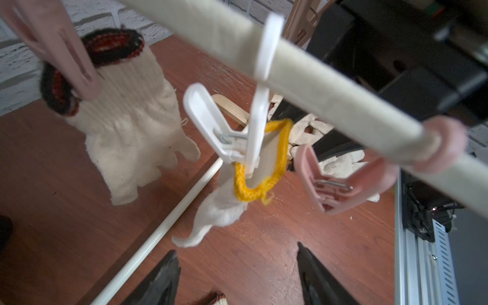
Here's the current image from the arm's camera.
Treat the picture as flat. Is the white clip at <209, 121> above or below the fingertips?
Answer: above
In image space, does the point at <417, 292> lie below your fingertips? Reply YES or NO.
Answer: YES
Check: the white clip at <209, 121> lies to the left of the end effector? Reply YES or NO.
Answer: YES
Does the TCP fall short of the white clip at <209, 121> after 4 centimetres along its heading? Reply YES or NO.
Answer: NO
